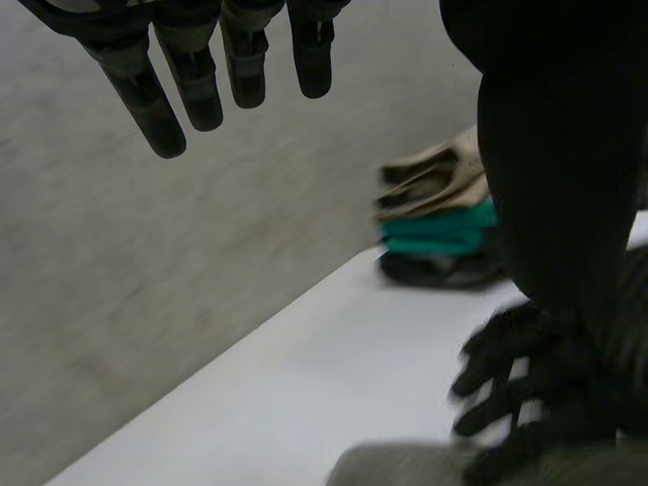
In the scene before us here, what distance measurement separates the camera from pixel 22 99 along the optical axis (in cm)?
54.1

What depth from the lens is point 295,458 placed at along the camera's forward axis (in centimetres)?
37.2

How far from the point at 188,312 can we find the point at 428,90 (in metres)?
1.017

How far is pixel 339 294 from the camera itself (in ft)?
2.453

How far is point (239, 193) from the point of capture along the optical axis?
759 millimetres

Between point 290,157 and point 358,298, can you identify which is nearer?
point 358,298

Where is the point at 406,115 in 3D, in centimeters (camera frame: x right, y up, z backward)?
(23.9, 38.3, -116.2)

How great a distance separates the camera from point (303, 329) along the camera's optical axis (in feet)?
2.159

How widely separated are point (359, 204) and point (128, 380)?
630mm

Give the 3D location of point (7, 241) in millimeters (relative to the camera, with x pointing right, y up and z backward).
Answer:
(-416, 7, -516)

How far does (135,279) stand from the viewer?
618 millimetres

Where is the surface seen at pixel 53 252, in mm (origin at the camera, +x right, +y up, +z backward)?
(-378, -8, -548)

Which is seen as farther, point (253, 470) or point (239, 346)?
point (239, 346)

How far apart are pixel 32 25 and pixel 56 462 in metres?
0.604

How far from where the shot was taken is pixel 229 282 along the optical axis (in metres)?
0.728

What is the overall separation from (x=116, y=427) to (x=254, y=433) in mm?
280

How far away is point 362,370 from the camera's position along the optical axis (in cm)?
47.1

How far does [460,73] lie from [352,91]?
2.051ft

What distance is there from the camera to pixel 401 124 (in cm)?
114.2

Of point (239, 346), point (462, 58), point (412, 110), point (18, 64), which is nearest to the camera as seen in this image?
point (18, 64)

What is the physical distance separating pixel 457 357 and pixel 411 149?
0.856 meters

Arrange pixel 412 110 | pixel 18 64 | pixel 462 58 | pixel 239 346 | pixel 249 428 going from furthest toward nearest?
pixel 462 58 → pixel 412 110 → pixel 239 346 → pixel 18 64 → pixel 249 428

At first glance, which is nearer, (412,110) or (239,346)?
(239,346)
